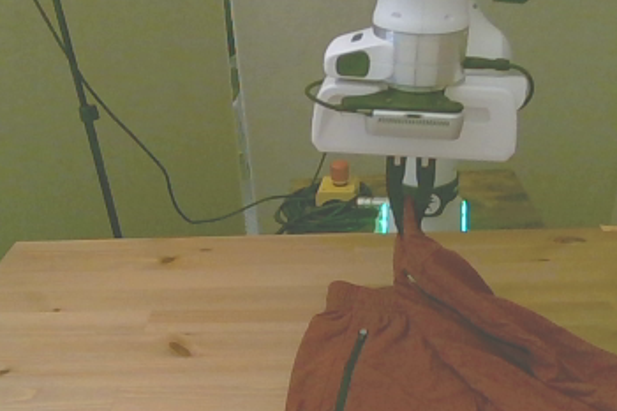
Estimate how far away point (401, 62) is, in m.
0.603
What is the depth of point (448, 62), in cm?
60.5
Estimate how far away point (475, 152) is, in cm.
66.6
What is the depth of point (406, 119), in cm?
65.7
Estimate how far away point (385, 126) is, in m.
0.663
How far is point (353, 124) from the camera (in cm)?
66.7
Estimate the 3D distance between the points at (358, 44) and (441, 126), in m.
0.109
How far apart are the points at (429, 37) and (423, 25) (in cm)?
1.1
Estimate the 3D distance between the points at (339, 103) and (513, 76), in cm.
16.4
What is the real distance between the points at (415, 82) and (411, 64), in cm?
1.6
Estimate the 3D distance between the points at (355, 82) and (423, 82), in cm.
6.6
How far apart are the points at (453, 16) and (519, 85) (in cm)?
9.8
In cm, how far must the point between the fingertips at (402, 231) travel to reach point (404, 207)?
3.8
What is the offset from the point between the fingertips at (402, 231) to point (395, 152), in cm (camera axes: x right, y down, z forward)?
-1.5, -7.3, -6.9
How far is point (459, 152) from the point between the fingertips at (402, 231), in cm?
11.6
